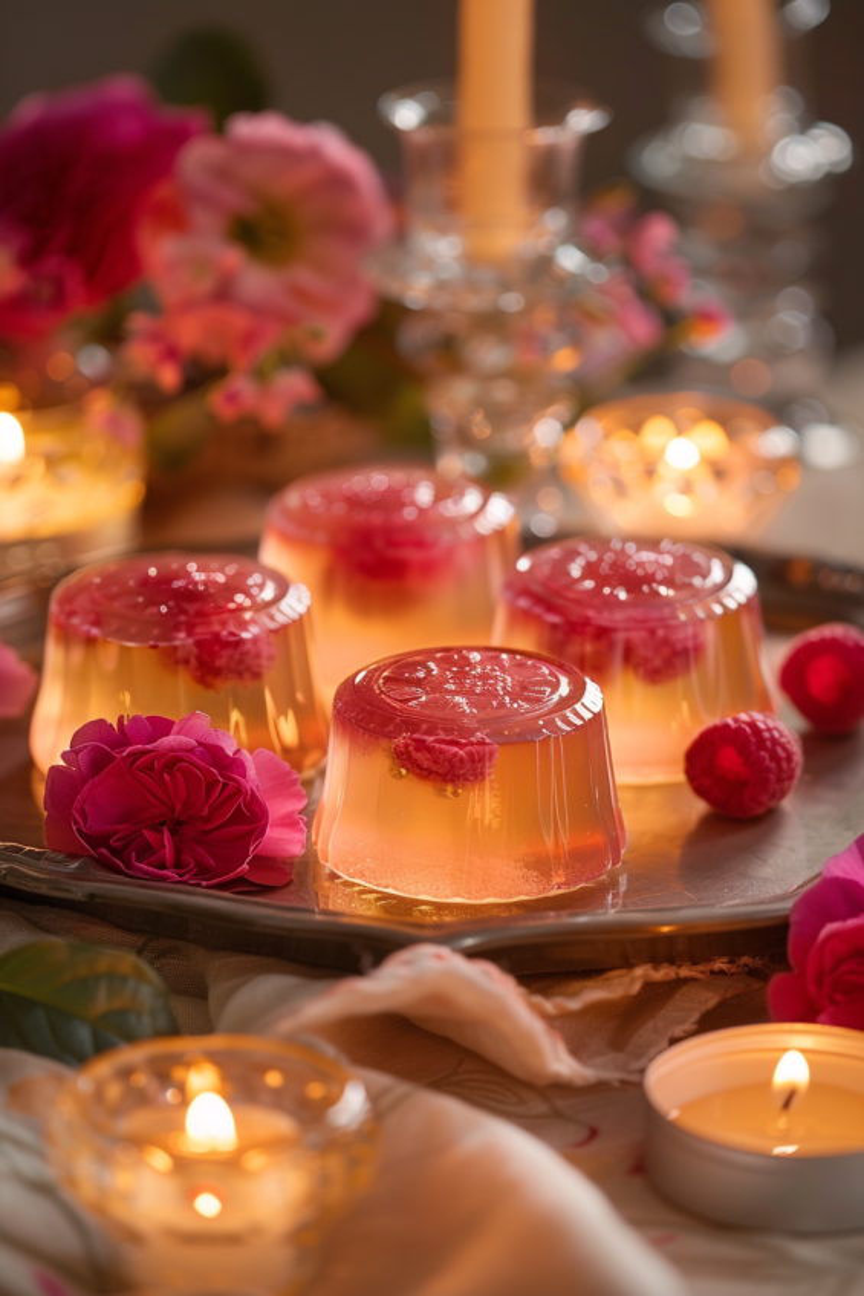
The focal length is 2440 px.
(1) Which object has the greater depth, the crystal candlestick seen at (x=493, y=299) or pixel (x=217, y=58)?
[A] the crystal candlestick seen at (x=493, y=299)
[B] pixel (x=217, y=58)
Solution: B
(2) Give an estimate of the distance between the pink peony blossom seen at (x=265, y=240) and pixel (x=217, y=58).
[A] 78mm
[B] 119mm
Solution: B
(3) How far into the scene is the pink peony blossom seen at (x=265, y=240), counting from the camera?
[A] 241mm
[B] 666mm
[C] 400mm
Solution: B
